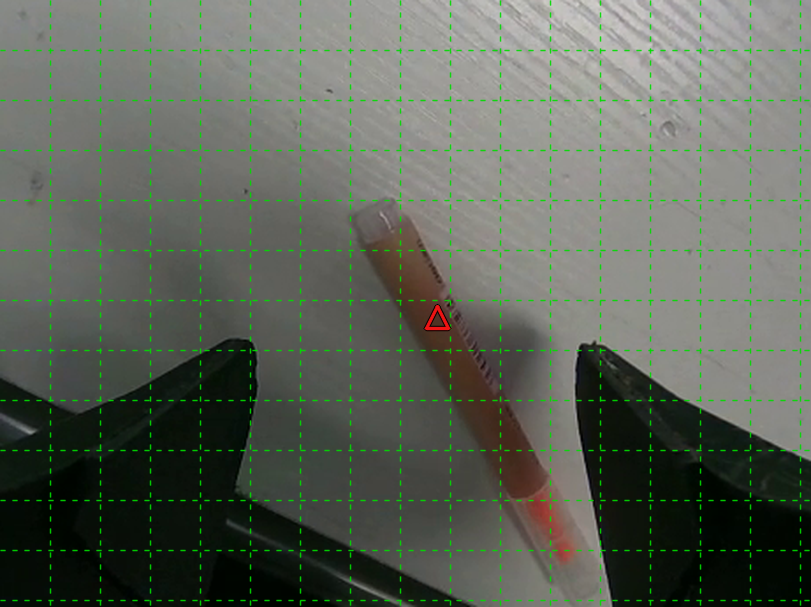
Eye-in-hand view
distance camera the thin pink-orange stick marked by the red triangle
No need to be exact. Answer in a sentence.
The photo places the thin pink-orange stick marked by the red triangle at a depth of 16 centimeters.
